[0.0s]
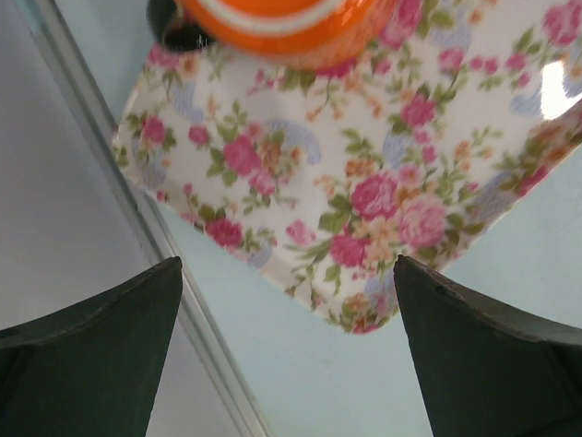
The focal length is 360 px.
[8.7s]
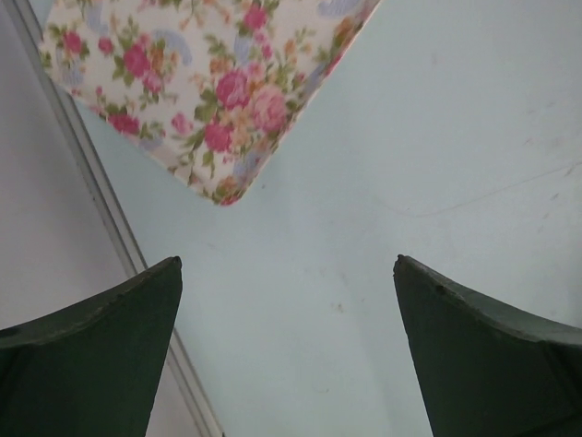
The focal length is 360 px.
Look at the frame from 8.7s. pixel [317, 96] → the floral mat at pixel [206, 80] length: 9.2 cm
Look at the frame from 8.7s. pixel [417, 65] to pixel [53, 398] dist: 27.5 cm
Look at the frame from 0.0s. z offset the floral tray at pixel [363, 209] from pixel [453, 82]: 3.5 cm
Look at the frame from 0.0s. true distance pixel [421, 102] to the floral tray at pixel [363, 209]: 7.0 cm
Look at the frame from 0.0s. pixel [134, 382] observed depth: 10.3 cm
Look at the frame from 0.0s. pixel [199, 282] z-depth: 27.1 cm
